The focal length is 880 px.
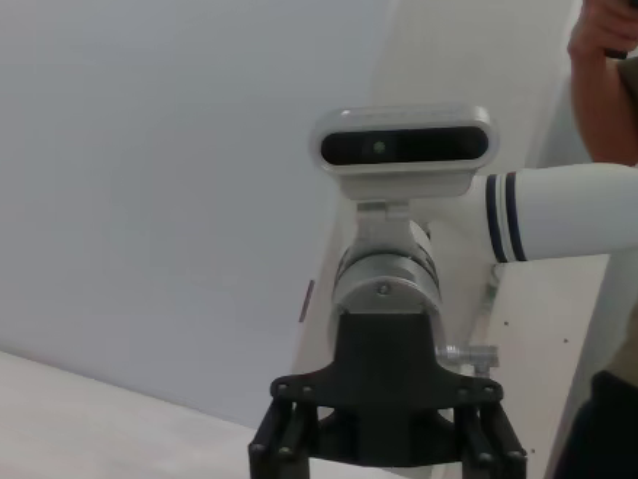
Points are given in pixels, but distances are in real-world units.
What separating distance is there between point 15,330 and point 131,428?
0.604 ft

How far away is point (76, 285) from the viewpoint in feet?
2.790

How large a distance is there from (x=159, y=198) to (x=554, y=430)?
1.091 m

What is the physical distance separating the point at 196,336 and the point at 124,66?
0.269 meters

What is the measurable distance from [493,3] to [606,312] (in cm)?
60.6

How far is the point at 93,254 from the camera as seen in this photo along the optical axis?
847 millimetres

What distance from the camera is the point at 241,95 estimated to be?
83.2cm

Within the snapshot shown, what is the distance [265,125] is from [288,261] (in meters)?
0.133

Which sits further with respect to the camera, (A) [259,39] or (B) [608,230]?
(A) [259,39]

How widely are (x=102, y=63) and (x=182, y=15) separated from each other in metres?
0.089

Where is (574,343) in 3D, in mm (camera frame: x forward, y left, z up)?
(1655, -460, -187)

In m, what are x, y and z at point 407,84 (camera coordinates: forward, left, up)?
(1.678, -0.167, 0.293)

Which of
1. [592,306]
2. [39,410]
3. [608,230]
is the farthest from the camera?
[592,306]

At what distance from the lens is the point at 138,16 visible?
2.697 ft

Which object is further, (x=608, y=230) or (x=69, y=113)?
(x=69, y=113)

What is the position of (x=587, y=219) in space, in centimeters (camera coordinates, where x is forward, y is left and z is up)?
(53.8, -15.8, 1.2)

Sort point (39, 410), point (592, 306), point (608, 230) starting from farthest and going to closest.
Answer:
1. point (592, 306)
2. point (39, 410)
3. point (608, 230)

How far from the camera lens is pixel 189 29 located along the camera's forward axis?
0.824 meters

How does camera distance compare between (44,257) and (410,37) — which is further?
(410,37)

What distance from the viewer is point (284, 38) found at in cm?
82.7

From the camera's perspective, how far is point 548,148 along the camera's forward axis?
3084mm

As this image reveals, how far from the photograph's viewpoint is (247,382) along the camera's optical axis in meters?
0.860

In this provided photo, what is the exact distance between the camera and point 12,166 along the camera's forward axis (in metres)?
0.837
